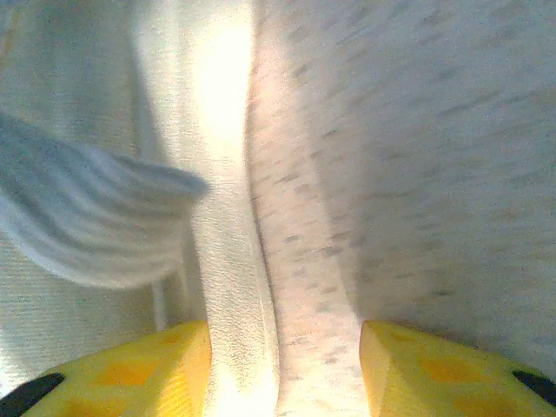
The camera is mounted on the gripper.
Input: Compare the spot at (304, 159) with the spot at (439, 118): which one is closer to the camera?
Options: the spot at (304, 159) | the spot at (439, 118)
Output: the spot at (439, 118)
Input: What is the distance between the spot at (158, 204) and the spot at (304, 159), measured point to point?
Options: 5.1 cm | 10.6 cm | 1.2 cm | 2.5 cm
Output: 5.1 cm
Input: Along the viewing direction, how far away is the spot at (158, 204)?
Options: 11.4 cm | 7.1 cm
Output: 11.4 cm
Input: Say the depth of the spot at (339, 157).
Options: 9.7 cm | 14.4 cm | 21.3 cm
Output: 9.7 cm
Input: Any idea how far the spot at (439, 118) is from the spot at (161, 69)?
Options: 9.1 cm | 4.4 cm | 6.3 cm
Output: 9.1 cm
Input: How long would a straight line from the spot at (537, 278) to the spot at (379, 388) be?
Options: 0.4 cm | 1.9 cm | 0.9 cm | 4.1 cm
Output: 4.1 cm
